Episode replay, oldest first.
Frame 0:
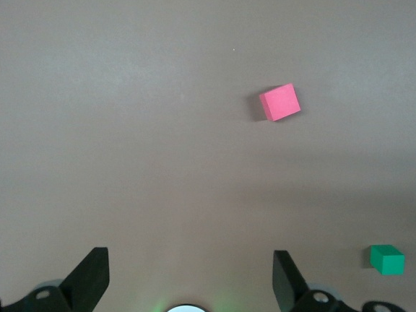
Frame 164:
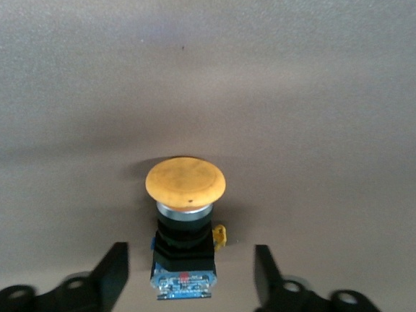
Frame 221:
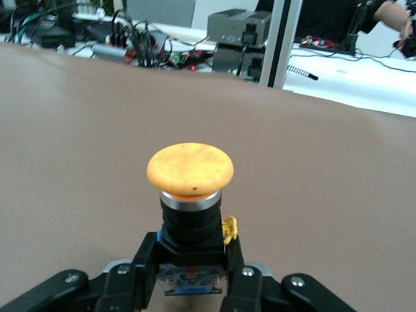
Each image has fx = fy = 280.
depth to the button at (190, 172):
4.6 inches
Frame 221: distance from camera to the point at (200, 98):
17.5 inches
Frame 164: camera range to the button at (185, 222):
5.2 inches
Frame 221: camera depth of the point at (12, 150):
11.3 inches
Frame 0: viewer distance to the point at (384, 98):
24.4 inches
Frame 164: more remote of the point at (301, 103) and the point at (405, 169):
the point at (405, 169)
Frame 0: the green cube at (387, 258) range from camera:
25.2 inches
